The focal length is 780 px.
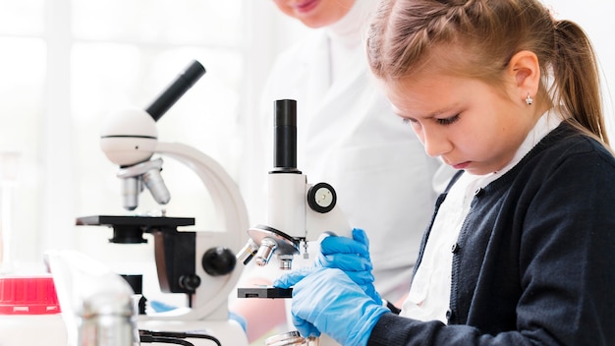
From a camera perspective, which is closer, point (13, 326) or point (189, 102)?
point (13, 326)

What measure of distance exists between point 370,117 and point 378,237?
302mm

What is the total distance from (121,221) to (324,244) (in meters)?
0.47

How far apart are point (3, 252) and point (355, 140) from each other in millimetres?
860

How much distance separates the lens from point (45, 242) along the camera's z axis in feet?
9.79

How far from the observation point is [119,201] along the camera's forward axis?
10.1ft

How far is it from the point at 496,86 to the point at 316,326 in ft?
1.36

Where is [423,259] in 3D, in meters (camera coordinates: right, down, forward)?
(0.19, 0.14, 1.29)

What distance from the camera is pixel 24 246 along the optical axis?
9.82 ft

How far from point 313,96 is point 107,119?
0.73 meters

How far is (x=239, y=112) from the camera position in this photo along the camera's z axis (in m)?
3.29

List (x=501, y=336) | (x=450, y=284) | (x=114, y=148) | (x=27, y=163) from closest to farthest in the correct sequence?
(x=501, y=336) → (x=450, y=284) → (x=114, y=148) → (x=27, y=163)

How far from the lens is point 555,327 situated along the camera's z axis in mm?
913

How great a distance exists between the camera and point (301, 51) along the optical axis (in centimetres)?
229

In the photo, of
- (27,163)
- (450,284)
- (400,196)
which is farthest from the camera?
(27,163)

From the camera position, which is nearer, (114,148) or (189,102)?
(114,148)

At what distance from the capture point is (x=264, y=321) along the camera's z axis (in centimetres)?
196

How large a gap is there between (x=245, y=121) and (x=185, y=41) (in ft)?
1.34

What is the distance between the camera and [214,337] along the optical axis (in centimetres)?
136

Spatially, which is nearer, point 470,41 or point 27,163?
point 470,41

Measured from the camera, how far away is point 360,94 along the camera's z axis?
204cm

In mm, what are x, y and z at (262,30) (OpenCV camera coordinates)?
(-187, -593, 3275)

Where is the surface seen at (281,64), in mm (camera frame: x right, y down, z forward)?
(-79, -327, 2363)
